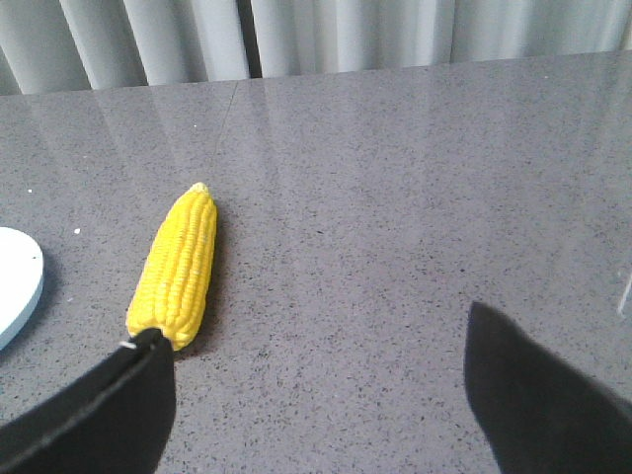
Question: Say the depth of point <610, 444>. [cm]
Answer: Somewhere near 6.5 centimetres.

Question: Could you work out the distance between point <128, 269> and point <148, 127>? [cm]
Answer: Somewhere around 26.5 centimetres.

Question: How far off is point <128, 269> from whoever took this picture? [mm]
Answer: Approximately 421 millimetres.

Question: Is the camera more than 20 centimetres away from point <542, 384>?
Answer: no

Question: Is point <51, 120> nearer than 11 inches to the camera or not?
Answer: no

